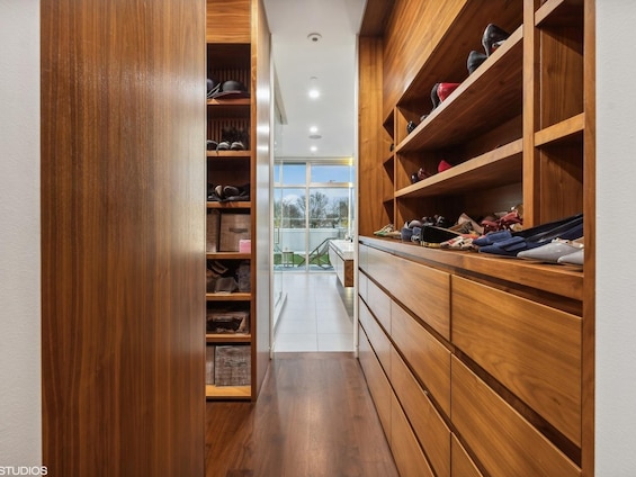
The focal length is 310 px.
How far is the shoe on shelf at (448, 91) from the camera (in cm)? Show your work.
Edges: (440, 102), (460, 83)
True span ≈ 13.5 cm
Span in pixels = √((460 - 440)² + (102 - 83)²) = 28 px
Depth = focal length × true span / span in pixels = 310 × 13.5 / 28 = 149.5 cm
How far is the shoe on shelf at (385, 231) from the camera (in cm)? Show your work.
Edges: (373, 234), (394, 227)
True span ≈ 15.6 cm
Span in pixels = √((394 - 373)² + (234 - 227)²) = 22 px
Depth = focal length × true span / span in pixels = 310 × 15.6 / 22 = 219.8 cm
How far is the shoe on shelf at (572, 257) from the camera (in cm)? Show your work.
Edges: (558, 259), (584, 259)
True span ≈ 4.5 cm
Span in pixels = 584 - 558 = 26 px
Depth = focal length × true span / span in pixels = 310 × 4.5 / 26 = 53.7 cm
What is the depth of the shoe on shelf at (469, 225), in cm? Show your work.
Edges: (459, 216), (483, 234)
True span ≈ 14.1 cm
Span in pixels = √((483 - 459)² + (234 - 216)²) = 30 px
Depth = focal length × true span / span in pixels = 310 × 14.1 / 30 = 145.7 cm
